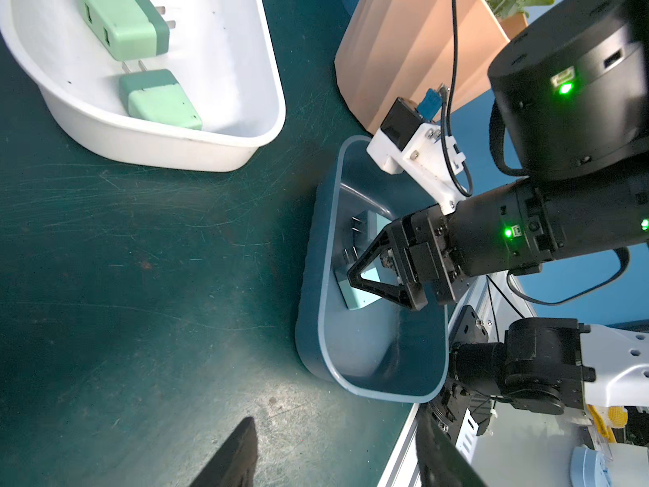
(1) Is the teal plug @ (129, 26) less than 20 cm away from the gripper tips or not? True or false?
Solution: False.
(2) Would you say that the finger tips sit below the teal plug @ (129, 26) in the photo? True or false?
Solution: True.
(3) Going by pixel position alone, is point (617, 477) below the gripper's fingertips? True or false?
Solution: True.
